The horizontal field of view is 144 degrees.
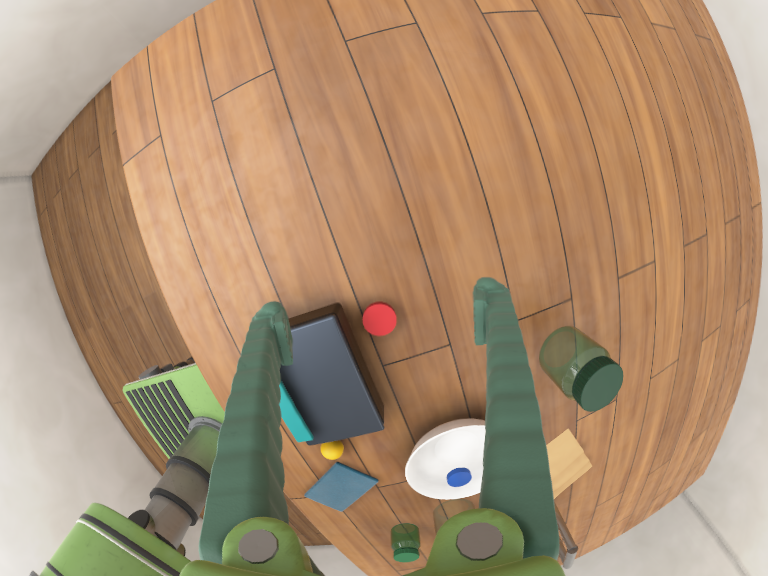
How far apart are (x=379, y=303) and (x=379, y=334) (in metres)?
0.042

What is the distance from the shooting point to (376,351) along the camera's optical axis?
1.375 ft

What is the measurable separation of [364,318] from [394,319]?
0.039m

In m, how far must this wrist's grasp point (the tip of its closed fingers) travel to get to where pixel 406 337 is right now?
0.190

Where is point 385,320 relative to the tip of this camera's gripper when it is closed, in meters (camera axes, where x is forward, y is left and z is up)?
(0.159, -0.005, -0.022)

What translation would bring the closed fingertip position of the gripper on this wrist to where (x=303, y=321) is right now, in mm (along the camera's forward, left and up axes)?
(128, 95, -20)

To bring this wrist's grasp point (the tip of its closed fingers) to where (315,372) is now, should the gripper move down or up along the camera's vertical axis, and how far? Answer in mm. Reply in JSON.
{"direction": "down", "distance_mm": 85}

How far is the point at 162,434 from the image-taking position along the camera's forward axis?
802mm

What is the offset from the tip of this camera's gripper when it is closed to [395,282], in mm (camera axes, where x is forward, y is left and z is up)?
(161, -17, 27)

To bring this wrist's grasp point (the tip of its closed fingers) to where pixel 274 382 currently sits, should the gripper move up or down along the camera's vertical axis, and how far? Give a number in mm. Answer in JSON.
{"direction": "down", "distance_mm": 28}

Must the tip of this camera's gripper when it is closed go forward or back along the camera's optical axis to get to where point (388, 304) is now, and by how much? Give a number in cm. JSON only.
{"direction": "forward", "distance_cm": 16.3}

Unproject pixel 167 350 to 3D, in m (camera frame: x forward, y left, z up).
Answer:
(1.286, 1.119, -0.323)

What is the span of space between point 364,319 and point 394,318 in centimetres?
3.9

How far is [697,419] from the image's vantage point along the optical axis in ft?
1.649

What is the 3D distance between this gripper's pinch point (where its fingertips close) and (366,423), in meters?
0.223

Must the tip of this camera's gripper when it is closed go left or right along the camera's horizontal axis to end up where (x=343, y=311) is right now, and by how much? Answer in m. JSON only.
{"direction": "left", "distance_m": 0.050}

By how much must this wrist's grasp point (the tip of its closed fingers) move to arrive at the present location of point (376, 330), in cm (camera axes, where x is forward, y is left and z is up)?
(16.3, 0.7, -3.5)

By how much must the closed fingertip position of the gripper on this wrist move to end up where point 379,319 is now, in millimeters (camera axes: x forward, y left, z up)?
(159, 3, -20)

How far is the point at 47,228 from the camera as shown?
3.587 feet

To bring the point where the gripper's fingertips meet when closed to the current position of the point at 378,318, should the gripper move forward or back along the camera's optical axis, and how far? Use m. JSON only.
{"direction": "forward", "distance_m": 0.159}
